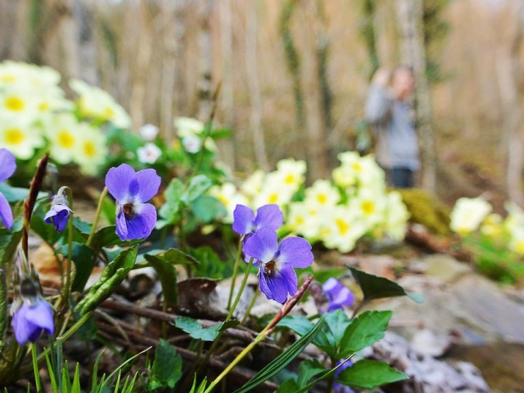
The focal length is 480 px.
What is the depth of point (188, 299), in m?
0.144
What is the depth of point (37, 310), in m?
0.109
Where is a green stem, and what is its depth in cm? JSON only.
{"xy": [70, 248], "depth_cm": 12.3}
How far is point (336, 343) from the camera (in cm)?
13.2
